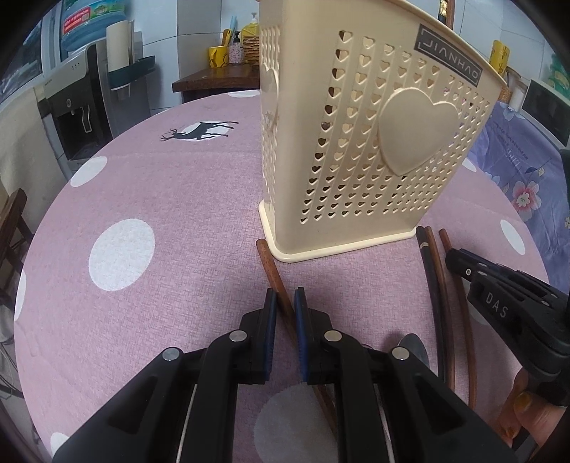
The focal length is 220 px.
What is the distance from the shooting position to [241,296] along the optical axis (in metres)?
0.129

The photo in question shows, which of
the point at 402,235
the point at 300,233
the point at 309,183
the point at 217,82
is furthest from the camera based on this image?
the point at 217,82

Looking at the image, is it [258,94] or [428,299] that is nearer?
[428,299]

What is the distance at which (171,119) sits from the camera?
0.959 ft

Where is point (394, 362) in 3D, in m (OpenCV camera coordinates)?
(0.038, 0.043, 0.060)

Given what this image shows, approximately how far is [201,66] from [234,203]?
89.0cm

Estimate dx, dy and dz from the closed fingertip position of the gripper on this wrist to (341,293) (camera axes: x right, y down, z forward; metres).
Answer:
(0.036, 0.000, 0.005)

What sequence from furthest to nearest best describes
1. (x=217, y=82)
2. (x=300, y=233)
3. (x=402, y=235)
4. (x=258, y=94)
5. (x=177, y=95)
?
(x=177, y=95) → (x=217, y=82) → (x=258, y=94) → (x=402, y=235) → (x=300, y=233)

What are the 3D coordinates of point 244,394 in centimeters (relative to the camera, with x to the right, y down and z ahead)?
(-2.2, 8.3, 9.4)

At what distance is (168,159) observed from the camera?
0.708 ft

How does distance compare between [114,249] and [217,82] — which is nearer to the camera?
[114,249]

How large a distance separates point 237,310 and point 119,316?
0.279 ft

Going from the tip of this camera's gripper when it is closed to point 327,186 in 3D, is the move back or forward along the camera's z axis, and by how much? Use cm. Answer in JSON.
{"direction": "back", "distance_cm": 2.6}

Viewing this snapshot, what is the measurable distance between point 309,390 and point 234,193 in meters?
0.160

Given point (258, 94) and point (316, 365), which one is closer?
point (316, 365)

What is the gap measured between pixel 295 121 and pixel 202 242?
0.367 feet

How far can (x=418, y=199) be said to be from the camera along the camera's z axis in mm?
131

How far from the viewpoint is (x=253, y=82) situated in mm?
531

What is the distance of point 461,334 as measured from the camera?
0.116 m

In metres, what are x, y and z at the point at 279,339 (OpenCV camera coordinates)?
(-0.003, 0.057, 0.115)

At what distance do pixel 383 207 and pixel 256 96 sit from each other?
38.1cm

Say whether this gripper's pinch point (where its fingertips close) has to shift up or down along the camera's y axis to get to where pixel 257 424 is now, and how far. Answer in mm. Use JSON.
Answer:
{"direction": "down", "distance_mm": 63}

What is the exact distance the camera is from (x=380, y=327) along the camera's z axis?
12.2cm

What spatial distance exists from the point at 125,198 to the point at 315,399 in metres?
0.232

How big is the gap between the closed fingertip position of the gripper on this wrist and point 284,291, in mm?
3

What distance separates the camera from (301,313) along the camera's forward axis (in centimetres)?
9.6

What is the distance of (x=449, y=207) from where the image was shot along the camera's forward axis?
0.679 ft
